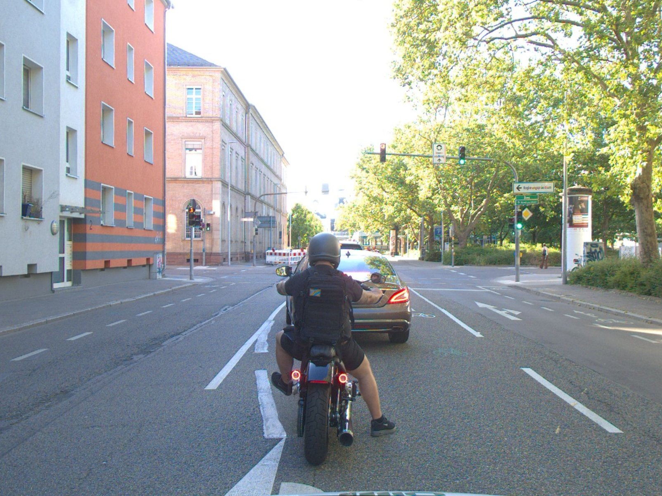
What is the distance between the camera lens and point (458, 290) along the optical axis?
78.3ft

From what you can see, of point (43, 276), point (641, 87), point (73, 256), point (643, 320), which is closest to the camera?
point (643, 320)

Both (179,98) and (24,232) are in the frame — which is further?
(179,98)

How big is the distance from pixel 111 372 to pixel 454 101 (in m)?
17.8

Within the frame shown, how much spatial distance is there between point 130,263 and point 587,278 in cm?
1768

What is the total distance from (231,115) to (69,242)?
110 ft

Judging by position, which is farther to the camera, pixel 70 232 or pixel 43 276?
pixel 70 232

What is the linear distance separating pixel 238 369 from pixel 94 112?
55.1 ft

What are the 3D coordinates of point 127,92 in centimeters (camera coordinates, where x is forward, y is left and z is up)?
(2611, 787, 574)

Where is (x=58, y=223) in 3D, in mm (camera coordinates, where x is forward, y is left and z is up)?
(19861, 7945, 672)

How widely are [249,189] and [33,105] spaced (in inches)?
1652

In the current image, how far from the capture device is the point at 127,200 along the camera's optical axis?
26.2 meters

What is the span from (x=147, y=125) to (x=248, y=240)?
106 ft

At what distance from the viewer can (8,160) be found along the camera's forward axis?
55.8ft

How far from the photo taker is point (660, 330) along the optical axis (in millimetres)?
12915

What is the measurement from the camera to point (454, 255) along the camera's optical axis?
5534cm

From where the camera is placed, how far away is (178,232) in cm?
4857

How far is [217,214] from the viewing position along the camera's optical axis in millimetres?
48444

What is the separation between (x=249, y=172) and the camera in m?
60.9

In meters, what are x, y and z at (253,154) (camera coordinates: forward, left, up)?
(63.31, 7.35, 8.41)

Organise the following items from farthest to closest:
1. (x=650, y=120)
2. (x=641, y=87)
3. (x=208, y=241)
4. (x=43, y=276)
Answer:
(x=208, y=241), (x=650, y=120), (x=43, y=276), (x=641, y=87)

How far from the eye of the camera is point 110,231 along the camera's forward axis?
2439 centimetres

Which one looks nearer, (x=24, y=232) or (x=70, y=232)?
(x=24, y=232)
